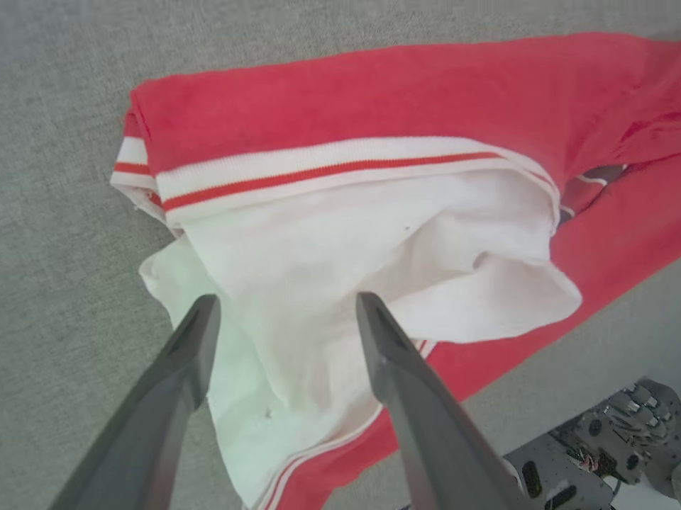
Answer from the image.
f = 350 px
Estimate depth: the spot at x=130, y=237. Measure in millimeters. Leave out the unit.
126
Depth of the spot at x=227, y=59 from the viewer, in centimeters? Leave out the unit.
13.0
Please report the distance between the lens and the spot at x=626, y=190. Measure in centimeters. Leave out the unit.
19.0
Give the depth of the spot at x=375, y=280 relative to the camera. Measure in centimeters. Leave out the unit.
14.6
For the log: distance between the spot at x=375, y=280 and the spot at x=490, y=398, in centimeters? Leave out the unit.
10.7
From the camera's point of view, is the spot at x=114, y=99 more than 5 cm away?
yep
